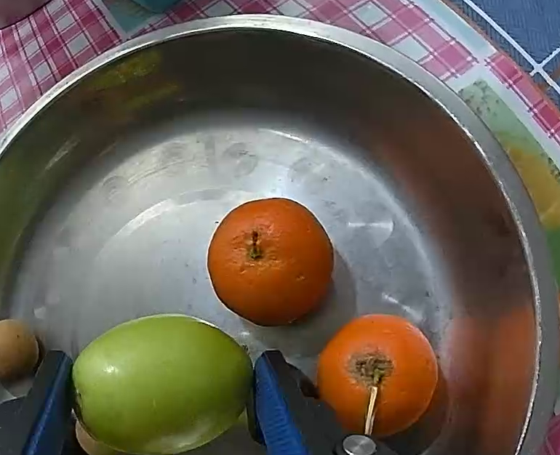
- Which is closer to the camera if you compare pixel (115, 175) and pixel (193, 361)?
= pixel (193, 361)
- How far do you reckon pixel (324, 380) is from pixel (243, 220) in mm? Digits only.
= 52
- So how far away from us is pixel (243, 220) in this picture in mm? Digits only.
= 131
